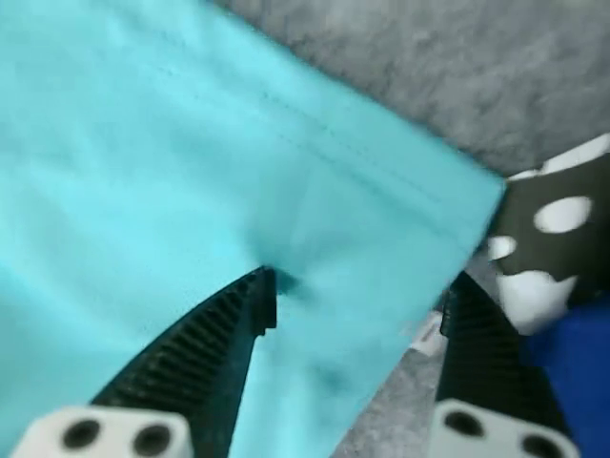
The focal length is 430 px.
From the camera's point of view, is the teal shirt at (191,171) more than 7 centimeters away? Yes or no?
Yes.
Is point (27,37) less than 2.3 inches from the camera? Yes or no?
No.
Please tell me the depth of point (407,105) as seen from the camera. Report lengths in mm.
Approximately 117 millimeters.
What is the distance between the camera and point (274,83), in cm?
It's roughly 11.4 centimeters from the lens.
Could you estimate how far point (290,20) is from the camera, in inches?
The camera is 4.4 inches from point (290,20).
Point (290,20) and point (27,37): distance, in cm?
Roughly 7.3 centimeters.
